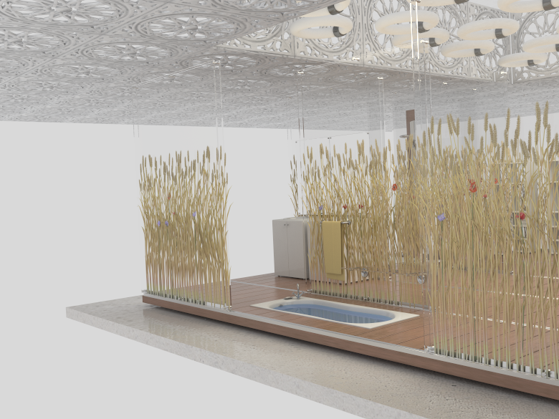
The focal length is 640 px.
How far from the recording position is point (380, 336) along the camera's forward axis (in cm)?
526

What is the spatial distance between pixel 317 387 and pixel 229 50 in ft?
12.9

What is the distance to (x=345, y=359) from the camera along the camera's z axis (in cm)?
525

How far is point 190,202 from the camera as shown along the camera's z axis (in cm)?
699

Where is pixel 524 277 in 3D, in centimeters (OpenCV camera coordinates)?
(156, 43, 409)

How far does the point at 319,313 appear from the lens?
652cm

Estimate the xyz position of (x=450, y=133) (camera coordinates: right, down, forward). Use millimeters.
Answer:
(1184, -527, 4431)

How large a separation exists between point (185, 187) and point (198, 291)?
3.83 ft

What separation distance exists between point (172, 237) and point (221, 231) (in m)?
0.99

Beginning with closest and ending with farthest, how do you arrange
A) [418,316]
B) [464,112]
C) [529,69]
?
[529,69]
[464,112]
[418,316]

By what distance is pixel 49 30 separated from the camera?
18.8 ft

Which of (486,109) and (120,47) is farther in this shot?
(120,47)

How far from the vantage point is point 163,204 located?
24.4 ft

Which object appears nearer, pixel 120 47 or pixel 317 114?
pixel 120 47

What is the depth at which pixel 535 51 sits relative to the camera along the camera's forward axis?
3.94 meters

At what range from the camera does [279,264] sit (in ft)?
29.2

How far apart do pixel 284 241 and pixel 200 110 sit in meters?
2.69

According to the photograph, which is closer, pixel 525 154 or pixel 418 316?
pixel 525 154

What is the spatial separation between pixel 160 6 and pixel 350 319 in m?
3.35

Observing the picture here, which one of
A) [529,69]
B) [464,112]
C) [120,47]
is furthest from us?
[120,47]

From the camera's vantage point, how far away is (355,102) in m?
6.74

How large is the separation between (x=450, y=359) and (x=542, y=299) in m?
0.87

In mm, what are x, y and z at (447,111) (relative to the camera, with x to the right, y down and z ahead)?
(1167, -683, 4440)
